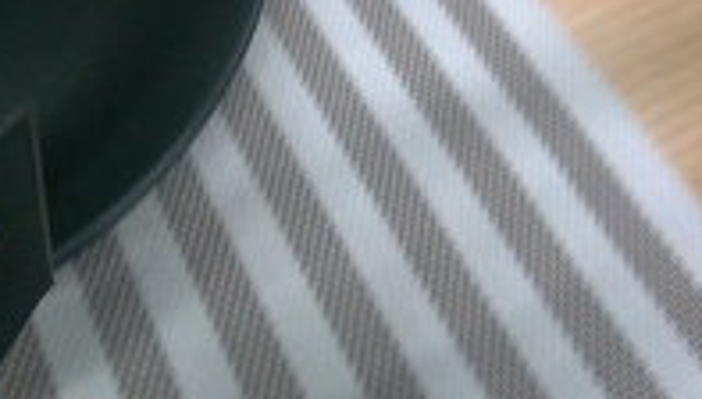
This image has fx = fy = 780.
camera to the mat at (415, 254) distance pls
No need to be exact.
18 cm
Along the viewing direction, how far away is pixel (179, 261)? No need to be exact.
18 cm
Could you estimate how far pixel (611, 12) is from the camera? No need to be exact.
21 cm
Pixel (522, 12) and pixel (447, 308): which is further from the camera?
pixel (522, 12)
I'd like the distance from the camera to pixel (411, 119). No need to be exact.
20 cm
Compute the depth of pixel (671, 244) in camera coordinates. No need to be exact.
19 cm
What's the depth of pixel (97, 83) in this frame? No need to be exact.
18 cm
